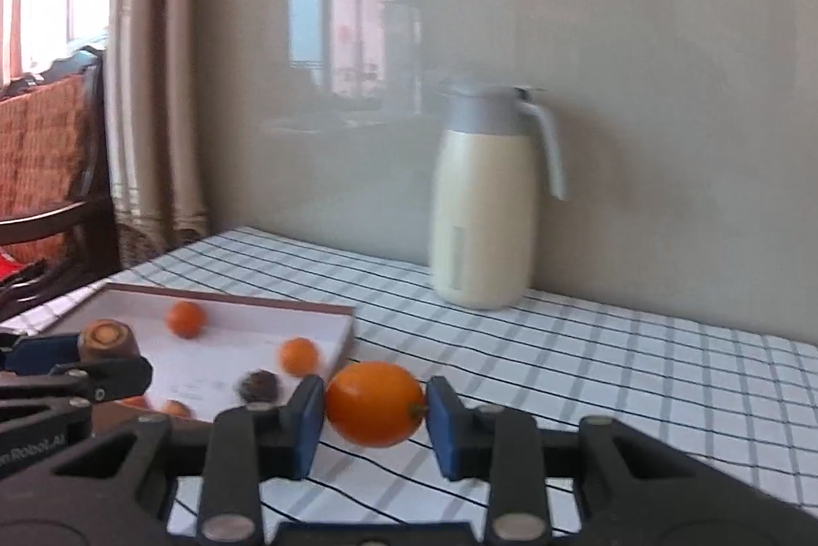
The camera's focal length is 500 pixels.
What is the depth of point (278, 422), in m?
0.100
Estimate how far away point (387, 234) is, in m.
0.787
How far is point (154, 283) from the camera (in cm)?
68.9
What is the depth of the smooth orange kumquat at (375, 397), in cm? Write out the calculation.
True size ≈ 2.5 cm
Opposite edges: (375, 361), (375, 447)
Apparent size = 447 − 361 = 86 px
Distance = focal length × true size ÷ apparent size = 500 × 2.5 ÷ 86 = 14.5 cm
